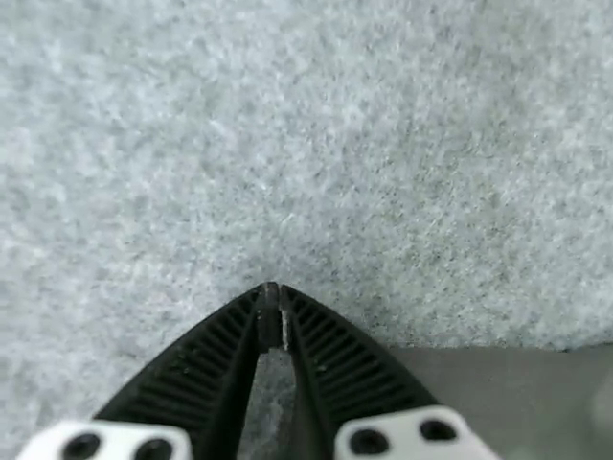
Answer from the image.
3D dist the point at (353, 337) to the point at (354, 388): 17 mm
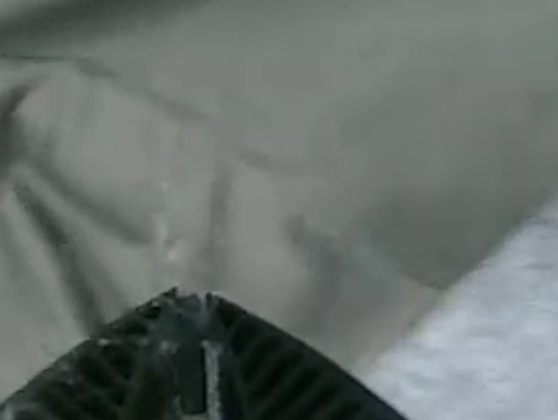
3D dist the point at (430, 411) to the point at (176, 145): 93 mm
